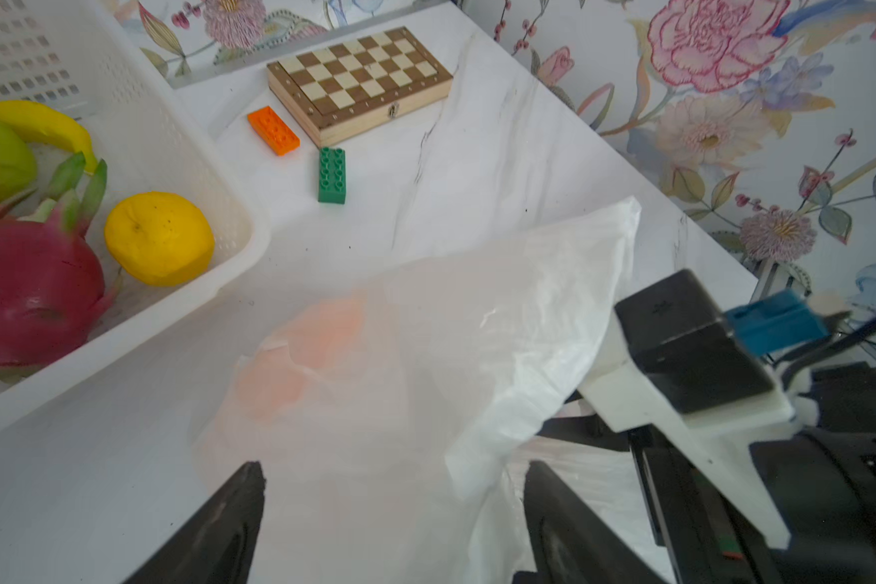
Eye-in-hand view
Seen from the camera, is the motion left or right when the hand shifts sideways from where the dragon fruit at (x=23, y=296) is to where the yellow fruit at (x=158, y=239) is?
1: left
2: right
2
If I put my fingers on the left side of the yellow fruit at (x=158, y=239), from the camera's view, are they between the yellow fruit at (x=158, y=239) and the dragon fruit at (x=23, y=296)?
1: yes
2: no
1
